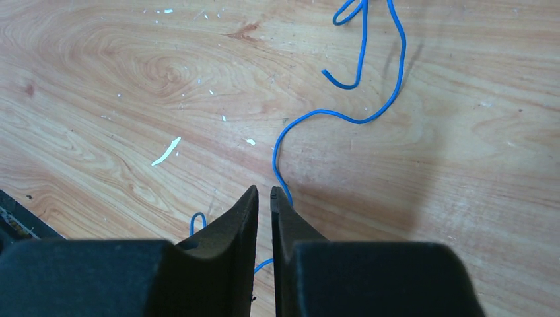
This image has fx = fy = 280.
From where this photo was taken, how far away is pixel column 298, row 237, in centimetres?

8.2

Camera-to-pixel column 107, row 158 range, in centimetres?

23.4

Q: distance between pixel column 107, row 158 and pixel column 111, row 92, in centimetres?

5.6

Please report the distance between the lens and pixel column 319, row 27. Use centimetres.

16.0

What is the depth value of pixel column 461, row 121, in centimetres?

12.9

Let me check the distance from pixel column 128, row 220 to pixel column 338, row 266. Use centimetres.

22.8

Any idea how far pixel column 461, row 121 is from pixel column 298, row 237, in centimetres?

9.9

